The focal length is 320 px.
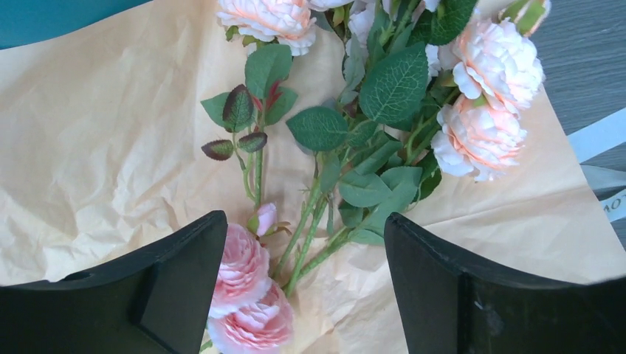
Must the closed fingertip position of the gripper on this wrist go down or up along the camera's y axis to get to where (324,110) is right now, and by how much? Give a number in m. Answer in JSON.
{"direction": "up", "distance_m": 0.065}

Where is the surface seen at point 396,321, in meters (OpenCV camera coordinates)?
(0.073, 0.117, 0.264)

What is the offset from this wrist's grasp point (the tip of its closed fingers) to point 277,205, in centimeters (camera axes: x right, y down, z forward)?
(-2.7, 0.5, 15.3)

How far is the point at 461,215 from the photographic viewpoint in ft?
0.876

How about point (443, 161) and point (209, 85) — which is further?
point (209, 85)

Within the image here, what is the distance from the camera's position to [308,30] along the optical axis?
0.236 m

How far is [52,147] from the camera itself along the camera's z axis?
23.3 cm

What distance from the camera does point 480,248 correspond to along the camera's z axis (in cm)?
25.3

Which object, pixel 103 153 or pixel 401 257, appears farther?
pixel 103 153

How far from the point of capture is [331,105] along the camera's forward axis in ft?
0.900

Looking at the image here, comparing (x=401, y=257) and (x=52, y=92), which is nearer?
(x=401, y=257)

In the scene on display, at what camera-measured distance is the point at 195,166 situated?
1.022ft

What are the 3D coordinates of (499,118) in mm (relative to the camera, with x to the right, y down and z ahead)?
(128, -42, 213)

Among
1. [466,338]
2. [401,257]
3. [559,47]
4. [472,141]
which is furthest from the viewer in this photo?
[559,47]

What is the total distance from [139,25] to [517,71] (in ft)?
0.872

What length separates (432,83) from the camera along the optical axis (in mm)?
248

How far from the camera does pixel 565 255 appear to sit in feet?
0.726

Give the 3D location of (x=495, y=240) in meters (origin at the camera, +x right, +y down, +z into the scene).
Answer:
(0.146, 0.046, 0.249)

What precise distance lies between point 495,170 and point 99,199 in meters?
0.321

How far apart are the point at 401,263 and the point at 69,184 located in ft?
0.877

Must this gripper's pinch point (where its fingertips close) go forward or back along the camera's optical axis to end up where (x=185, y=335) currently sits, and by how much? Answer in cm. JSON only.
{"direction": "back", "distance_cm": 4.7}

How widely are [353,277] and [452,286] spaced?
21.8 centimetres

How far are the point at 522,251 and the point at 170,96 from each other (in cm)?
31.5

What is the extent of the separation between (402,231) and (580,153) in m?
0.236

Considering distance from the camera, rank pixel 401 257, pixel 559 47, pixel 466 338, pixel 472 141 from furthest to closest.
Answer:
pixel 559 47
pixel 472 141
pixel 401 257
pixel 466 338

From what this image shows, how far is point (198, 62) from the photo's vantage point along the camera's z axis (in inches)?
11.44

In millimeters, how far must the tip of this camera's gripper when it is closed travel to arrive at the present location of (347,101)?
101
